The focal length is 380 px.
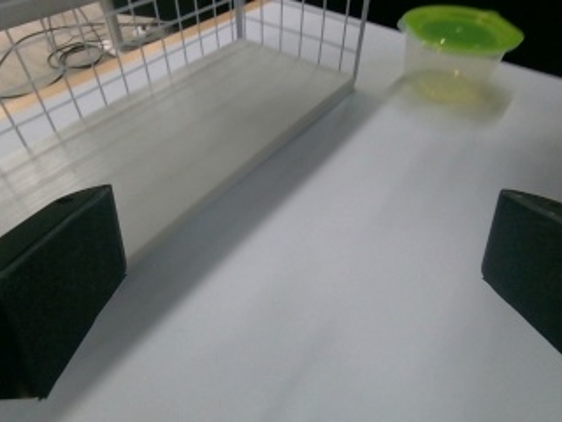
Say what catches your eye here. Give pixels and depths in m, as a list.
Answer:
- green lid (459, 39): 0.373 m

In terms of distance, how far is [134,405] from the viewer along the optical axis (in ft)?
0.601

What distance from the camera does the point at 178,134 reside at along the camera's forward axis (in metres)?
0.312

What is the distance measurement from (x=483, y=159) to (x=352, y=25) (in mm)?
298

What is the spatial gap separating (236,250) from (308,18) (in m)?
0.425

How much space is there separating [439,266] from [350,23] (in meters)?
0.403

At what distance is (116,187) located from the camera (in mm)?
266

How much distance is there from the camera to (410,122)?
1.183 ft

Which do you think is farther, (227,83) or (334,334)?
(227,83)

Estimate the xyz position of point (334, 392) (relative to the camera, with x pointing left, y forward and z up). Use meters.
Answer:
(-0.027, 0.191, -0.092)

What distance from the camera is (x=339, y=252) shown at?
0.252 metres

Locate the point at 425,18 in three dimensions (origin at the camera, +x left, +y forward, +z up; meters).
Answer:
(-0.146, 0.383, 0.194)

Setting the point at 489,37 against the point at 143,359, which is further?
the point at 489,37

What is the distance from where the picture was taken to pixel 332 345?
0.208 metres

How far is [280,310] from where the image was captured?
8.73 inches

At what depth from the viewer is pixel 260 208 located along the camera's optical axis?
278 mm

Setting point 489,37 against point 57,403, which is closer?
point 57,403

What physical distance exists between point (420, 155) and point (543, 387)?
0.190m
